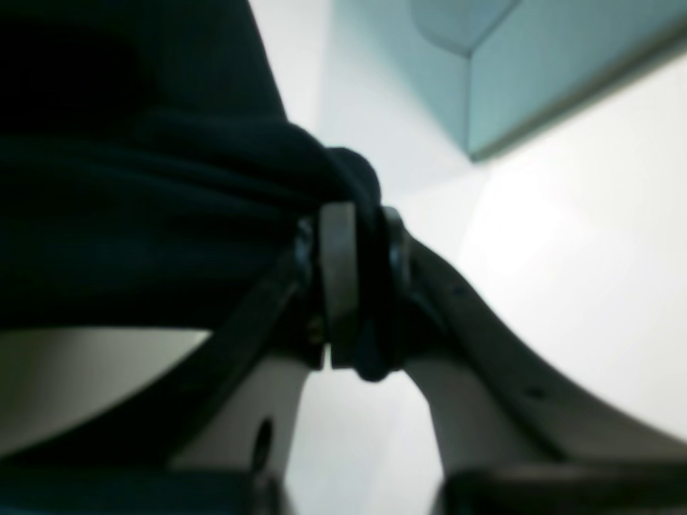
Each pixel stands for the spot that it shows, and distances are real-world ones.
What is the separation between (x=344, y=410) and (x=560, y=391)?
0.675 ft

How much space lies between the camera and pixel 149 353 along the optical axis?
212 mm

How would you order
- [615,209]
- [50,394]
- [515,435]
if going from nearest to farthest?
[515,435] < [50,394] < [615,209]

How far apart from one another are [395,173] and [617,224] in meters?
0.240

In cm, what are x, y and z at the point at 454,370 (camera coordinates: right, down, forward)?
(2.0, 2.1, 7.0)

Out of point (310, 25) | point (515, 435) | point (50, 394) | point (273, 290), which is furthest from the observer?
point (310, 25)

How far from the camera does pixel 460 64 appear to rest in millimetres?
320

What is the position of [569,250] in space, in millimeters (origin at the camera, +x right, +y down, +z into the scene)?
(200, -6, 334)

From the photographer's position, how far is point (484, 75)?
296 mm

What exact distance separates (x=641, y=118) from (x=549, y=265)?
227mm

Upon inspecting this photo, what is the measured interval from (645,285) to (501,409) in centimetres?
41.1

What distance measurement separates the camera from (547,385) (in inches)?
2.26

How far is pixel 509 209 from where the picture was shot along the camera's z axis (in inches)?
12.45

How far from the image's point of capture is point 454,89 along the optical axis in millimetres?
314

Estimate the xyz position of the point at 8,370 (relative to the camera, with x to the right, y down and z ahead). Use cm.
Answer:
(-15.8, 5.4, 19.2)

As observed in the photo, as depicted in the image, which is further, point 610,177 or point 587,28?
point 610,177

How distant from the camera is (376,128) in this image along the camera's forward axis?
283 millimetres

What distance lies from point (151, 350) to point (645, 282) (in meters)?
0.424

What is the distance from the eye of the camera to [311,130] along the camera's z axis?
0.871 feet

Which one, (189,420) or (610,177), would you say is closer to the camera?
(189,420)

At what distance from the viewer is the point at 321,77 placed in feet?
0.900

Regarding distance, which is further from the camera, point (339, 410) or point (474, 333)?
point (339, 410)

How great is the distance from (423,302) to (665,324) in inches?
16.38
